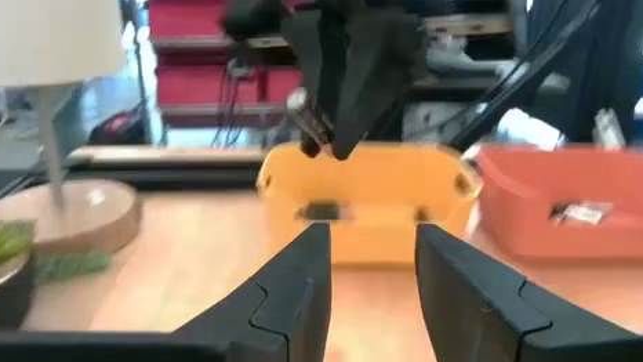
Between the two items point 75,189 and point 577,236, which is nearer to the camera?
point 577,236

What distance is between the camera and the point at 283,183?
49.8cm

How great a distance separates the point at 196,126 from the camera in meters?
2.385

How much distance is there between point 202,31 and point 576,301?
220.2cm

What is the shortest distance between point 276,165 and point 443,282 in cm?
40.2

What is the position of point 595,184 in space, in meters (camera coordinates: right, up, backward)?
(0.330, -0.004, -0.522)

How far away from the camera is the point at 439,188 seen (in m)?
0.495

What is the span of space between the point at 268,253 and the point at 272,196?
81 mm

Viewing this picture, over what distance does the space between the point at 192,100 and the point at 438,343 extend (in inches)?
94.53

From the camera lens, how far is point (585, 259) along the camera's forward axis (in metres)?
0.425

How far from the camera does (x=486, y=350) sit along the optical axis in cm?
7.2

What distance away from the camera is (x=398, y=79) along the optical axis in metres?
0.256

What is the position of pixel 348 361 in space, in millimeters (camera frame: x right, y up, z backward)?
(19, -126, -318)

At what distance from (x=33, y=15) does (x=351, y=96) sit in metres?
0.277

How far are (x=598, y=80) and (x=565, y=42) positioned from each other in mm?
74

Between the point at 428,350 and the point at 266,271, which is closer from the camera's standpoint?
the point at 266,271

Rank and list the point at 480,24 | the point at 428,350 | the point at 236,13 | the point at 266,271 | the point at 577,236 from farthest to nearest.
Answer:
the point at 577,236 > the point at 428,350 > the point at 236,13 > the point at 480,24 > the point at 266,271

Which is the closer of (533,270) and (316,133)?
(316,133)

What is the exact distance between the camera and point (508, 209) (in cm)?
42.5

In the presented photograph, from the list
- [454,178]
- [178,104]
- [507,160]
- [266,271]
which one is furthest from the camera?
[178,104]

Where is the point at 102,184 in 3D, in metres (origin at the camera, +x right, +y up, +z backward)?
(-0.245, -0.003, -0.512)

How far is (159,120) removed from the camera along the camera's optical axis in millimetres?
2429

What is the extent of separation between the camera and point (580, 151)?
51.6cm
